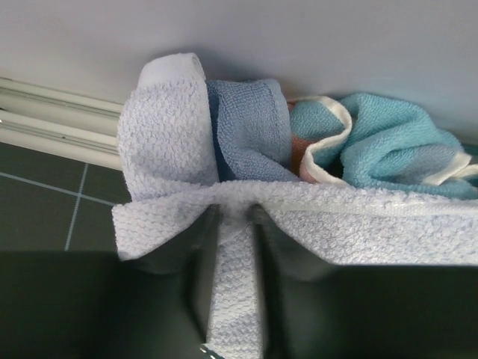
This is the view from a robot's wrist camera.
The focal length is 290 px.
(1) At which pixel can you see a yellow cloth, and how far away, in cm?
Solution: I don't see a yellow cloth.
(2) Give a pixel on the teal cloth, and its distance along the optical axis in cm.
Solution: (388, 142), 13.2 centimetres
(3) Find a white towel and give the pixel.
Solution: (164, 142)
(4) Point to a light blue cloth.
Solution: (246, 127)
